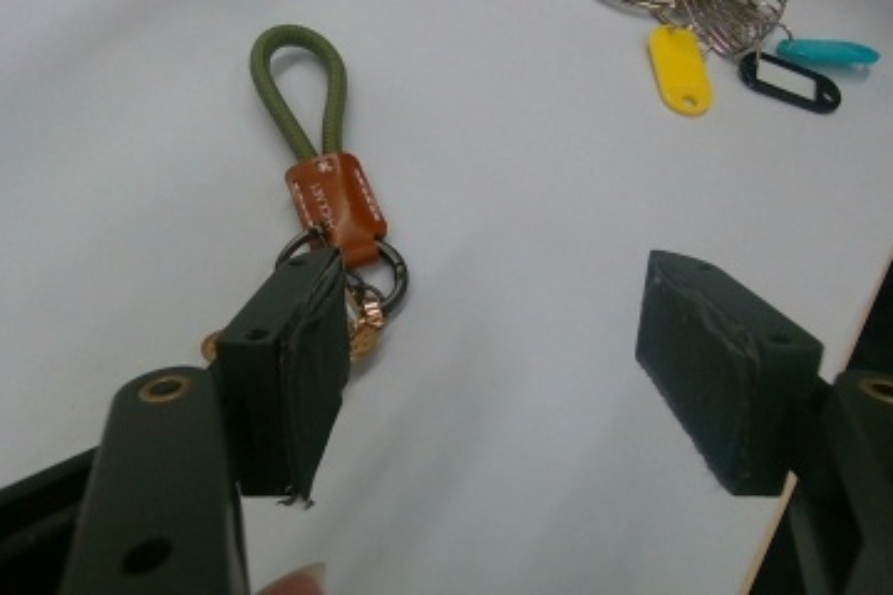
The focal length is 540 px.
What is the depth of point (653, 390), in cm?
17.2
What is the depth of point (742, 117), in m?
0.228
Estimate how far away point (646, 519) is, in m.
0.156
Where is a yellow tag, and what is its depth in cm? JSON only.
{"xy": [683, 80], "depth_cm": 22.7}
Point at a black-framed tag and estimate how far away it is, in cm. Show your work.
Position in the image: (785, 80)
Opposite edges: (741, 65), (839, 100)
Size in the image = sqrt((839 - 741)**2 + (100 - 65)**2) = 104 px
Actual size ~ 4.6 cm
Depth = focal length * actual size / size in the image = 540 * 4.6 / 104 = 23.9 cm
